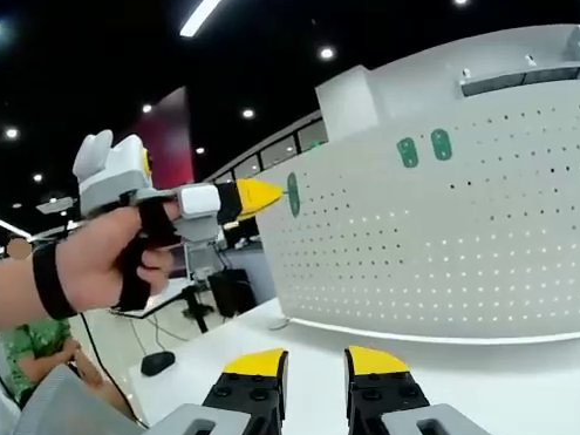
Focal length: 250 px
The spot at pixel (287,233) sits 536 mm from the camera.
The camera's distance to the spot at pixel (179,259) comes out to 813 mm.
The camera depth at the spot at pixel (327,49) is 2212 mm.
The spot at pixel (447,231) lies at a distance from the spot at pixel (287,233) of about 328 mm.
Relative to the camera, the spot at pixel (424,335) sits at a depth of 343 mm.
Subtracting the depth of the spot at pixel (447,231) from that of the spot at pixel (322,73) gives 2792 mm.
